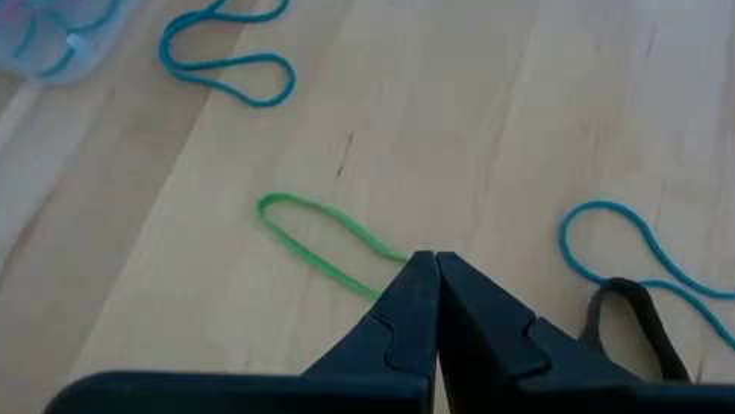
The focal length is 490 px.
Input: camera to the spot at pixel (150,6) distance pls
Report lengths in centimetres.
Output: The camera is 25.4 cm from the spot at pixel (150,6).
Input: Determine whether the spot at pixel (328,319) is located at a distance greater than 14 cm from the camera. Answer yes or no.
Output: yes
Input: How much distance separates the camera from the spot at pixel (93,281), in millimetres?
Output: Somewhere near 210 mm.
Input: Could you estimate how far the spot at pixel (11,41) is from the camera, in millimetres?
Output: It's about 242 mm away.
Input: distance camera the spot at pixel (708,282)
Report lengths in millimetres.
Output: Somewhere near 201 mm.
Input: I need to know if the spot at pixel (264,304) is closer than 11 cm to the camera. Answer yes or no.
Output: no
